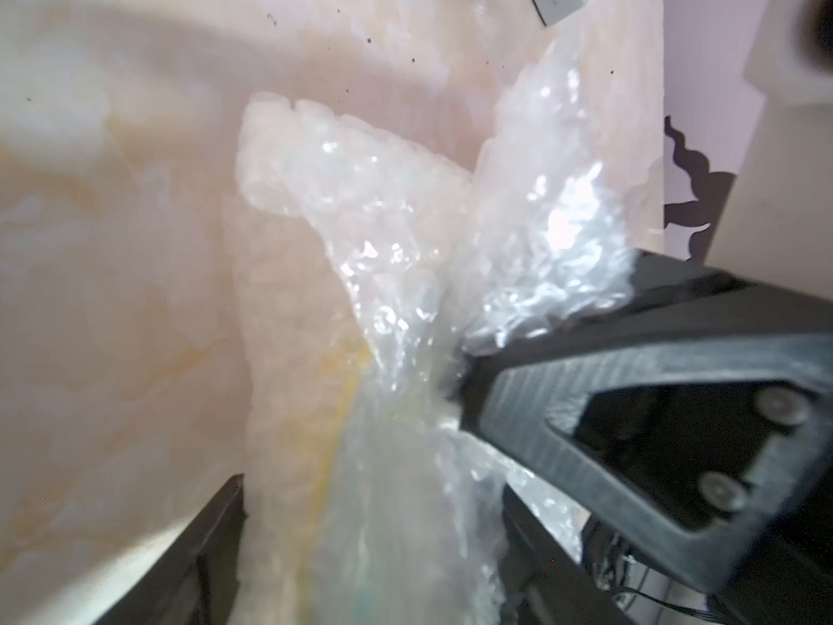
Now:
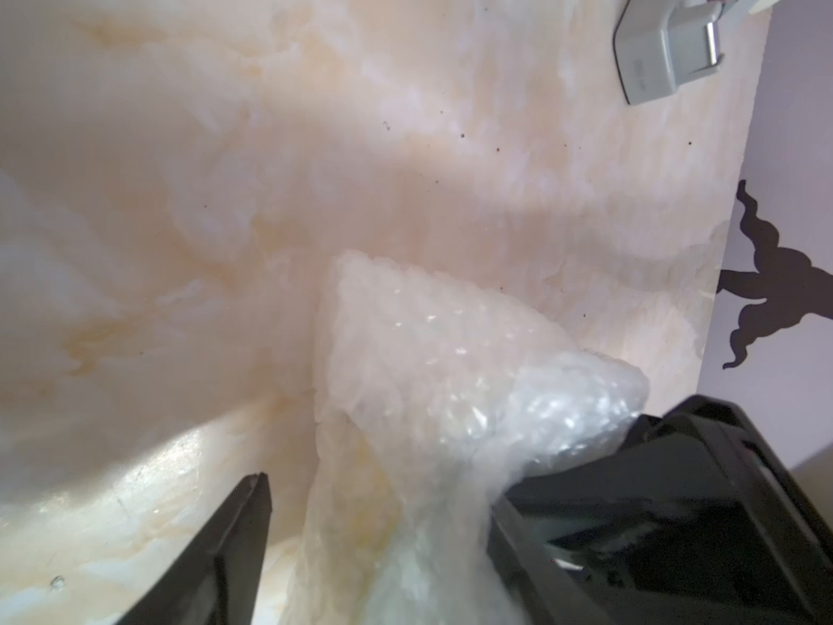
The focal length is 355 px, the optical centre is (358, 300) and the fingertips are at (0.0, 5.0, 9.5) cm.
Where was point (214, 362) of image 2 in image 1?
[79, 307]
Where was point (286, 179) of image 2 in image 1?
[145, 73]
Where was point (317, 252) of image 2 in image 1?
[206, 165]
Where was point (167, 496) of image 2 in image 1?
[34, 493]
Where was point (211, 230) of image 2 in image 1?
[43, 131]
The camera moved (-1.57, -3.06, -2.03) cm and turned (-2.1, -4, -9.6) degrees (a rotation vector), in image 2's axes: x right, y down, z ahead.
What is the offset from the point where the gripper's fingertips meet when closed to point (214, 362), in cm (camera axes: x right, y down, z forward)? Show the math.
Same point in image 1: (79, 307)
Lens distortion: small
Corrected for the turn = (79, 307) rotated by (2.1, 4, 9.6) degrees = (120, 252)
Disparity in y = 252 − 362 = -110 px
Pixels from centre = 252 − 300 = -48 px
Depth = (focal length × move down − pixels from centre × move ahead) / disparity = (355 × (-3.06) − (-48) × (-2.03)) / (-110) = (-1086.3 − 97.44) / (-110) = -1183.74 / (-110) = 10.8 cm
Right of the camera = (x − centre x) × depth / focal length = (214 − 358) × 10.8 / 355 = -4.4 cm
Down from the camera = (y − centre y) × depth / focal length = (362 − 300) × 10.8 / 355 = 1.9 cm
From the fingertips = (right, down, depth) − fingertips = (-4.4, 1.9, 10.8) − (0.0, 5.0, 9.5) = (-4.4, -3.1, 1.3) cm
Is that point where the fingertips would close? no
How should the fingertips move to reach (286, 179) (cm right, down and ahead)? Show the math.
Same point in image 1: (145, 73)
Lens distortion: small
Corrected for the turn = (145, 73) rotated by (2.1, 4, 9.6) degrees = (213, 32)
Disparity in y = 32 − 179 = -147 px
Pixels from centre = 32 − 300 = -268 px
Depth = (focal length × move down − pixels from centre × move ahead) / disparity = (355 × (-3.06) − (-268) × (-2.03)) / (-147) = (-1086.3 − 544.04) / (-147) = -1630.34 / (-147) = 11.1 cm
Right of the camera ≈ -2.2 cm
Down from the camera ≈ -3.5 cm
From the fingertips = (right, down, depth) − fingertips = (-2.2, -3.5, 11.1) − (0.0, 5.0, 9.5) = (-2.2, -8.5, 1.6) cm
Is that point where the fingertips would close? no
